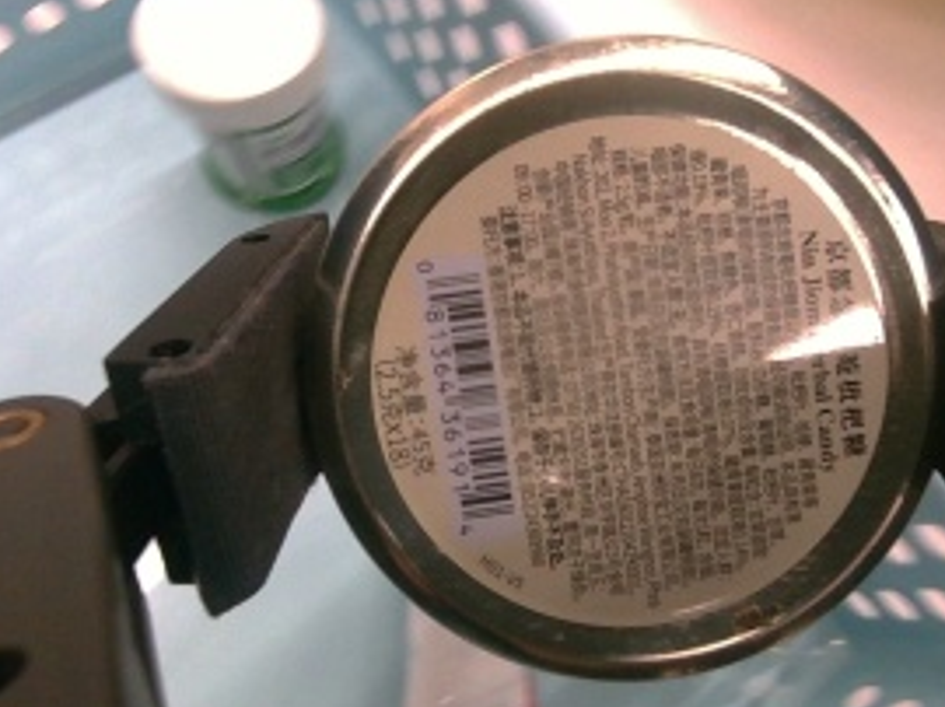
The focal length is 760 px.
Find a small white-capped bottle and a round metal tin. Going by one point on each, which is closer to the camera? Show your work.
Small white-capped bottle: at (232, 15), depth: about 17.2 cm
Round metal tin: at (603, 225), depth: about 8.4 cm
Compare the depths: 8.4 < 17.2
Closer to the camera: round metal tin
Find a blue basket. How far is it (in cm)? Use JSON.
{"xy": [26, 215], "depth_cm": 20.8}
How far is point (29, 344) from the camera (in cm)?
19.8
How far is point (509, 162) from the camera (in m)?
0.084
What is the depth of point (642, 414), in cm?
8.6
